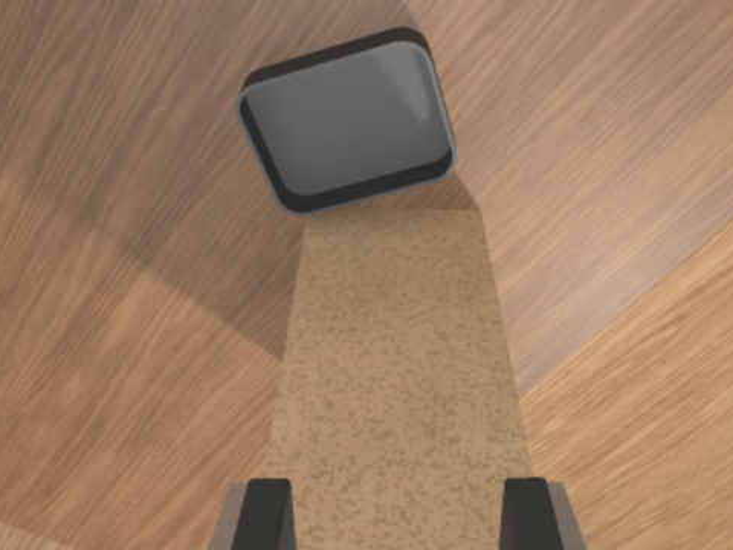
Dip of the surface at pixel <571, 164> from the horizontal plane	0 deg
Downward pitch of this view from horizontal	54 deg
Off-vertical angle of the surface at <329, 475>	0 deg
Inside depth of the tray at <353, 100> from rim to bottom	0.7 in
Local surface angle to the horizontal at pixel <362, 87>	0 deg
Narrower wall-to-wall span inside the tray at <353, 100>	2.7 in
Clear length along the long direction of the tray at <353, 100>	3.5 in
